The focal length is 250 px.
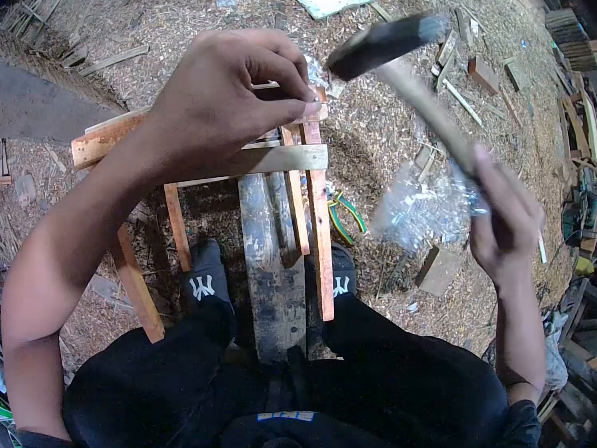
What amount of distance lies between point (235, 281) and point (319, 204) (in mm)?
367

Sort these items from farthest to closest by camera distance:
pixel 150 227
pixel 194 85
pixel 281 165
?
pixel 150 227 → pixel 281 165 → pixel 194 85

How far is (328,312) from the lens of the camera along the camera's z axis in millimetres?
274

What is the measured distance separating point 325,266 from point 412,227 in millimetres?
395

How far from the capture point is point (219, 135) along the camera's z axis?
134mm

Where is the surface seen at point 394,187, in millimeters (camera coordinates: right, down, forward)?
(227, -86, 543)

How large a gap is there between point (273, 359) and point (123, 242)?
0.443 meters

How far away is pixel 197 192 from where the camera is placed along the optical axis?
19.20 inches

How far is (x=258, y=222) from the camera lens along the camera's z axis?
451 mm

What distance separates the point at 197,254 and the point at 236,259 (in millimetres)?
89

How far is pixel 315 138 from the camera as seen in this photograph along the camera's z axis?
0.208 m

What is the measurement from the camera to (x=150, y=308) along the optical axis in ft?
0.748

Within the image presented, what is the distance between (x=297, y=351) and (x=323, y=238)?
1.271 feet

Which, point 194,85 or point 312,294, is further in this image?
point 312,294

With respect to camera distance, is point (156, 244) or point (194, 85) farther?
point (156, 244)

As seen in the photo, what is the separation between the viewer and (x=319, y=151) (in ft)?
0.673

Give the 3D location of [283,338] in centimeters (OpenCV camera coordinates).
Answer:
(-2.9, 25.6, 50.6)

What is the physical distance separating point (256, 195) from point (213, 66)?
1.098 ft

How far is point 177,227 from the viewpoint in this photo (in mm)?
394

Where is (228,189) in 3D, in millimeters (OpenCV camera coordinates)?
(-146, -74, 501)

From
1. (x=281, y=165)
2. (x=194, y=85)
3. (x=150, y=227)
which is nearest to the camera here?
(x=194, y=85)

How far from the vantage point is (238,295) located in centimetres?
52.8
